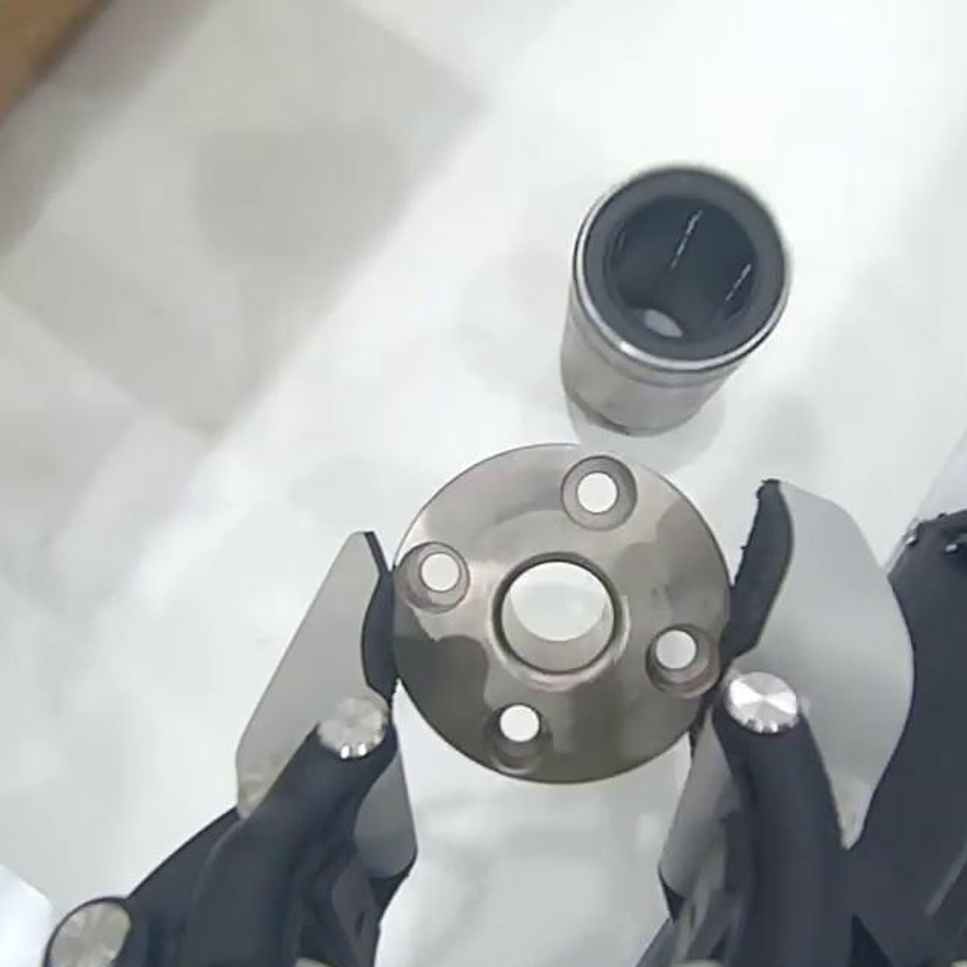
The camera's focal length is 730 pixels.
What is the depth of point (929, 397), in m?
0.234
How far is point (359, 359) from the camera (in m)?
0.239
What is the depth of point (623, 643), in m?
0.118
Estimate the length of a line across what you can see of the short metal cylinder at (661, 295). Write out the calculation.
True size ≈ 4.9 cm
Endpoints: (586, 224), (735, 365)
Size in the image = √((735 − 586)² + (365 − 224)²) = 205 px
